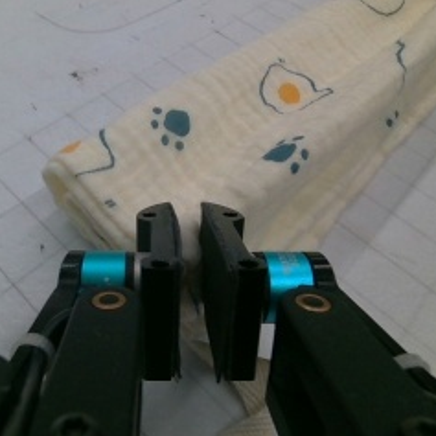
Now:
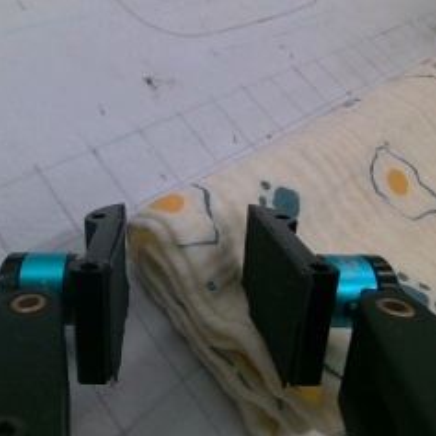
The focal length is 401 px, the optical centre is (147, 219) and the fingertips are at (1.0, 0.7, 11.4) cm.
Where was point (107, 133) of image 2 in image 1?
[40, 122]
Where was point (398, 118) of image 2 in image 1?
[299, 36]
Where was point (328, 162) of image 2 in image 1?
[219, 83]
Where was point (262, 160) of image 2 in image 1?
[157, 95]
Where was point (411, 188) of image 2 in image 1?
[303, 97]
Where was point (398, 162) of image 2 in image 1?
[292, 76]
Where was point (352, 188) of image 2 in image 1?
[242, 104]
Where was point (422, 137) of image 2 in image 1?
[324, 52]
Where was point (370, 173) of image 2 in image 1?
[260, 88]
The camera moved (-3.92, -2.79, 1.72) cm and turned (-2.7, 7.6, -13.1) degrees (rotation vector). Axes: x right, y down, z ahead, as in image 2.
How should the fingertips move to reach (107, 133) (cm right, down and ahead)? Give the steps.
In image 1: (40, 122)
Lens distortion: small
Corrected for the turn = (40, 122) rotated by (2.7, -7.6, 13.1) degrees = (8, 68)
Parallax in x = 8 - 107 = -99 px
Pixels from centre = 8 - 147 = -139 px
Depth = (focal length × move right - pixels from centre × move ahead) / parallax = (401 × (-3.92) - (-139) × 1.72) / (-99) = (-1571.92 - (-239.08)) / (-99) = -1332.84 / (-99) = 13.5 cm
Right of the camera = (x - centre x) × depth / focal length = (107 - 147) × 13.5 / 401 = -1.3 cm
Down from the camera = (y - centre y) × depth / focal length = (133 - 219) × 13.5 / 401 = -2.9 cm
Offset = (right, down, depth) - fingertips = (-1.3, -2.9, 13.5) - (1.0, 0.7, 11.4) = (-2.3, -3.6, 2.1) cm
Between the fingers? no
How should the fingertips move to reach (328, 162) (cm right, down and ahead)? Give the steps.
In image 1: (219, 83)
Lens distortion: small
Corrected for the turn = (219, 83) rotated by (2.7, -7.6, 13.1) degrees = (197, 79)
Parallax in x = 197 - 328 = -131 px
Pixels from centre = 197 - 147 = 50 px
Depth = (focal length × move right - pixels from centre × move ahead) / parallax = (401 × (-3.92) - 50 × 1.72) / (-131) = (-1571.92 - 86) / (-131) = -1657.92 / (-131) = 12.7 cm
Right of the camera = (x - centre x) × depth / focal length = (328 - 147) × 12.7 / 401 = 5.7 cm
Down from the camera = (y - centre y) × depth / focal length = (162 - 219) × 12.7 / 401 = -1.8 cm
Offset = (right, down, depth) - fingertips = (5.7, -1.8, 12.7) - (1.0, 0.7, 11.4) = (4.7, -2.5, 1.3) cm
Between the fingers? no
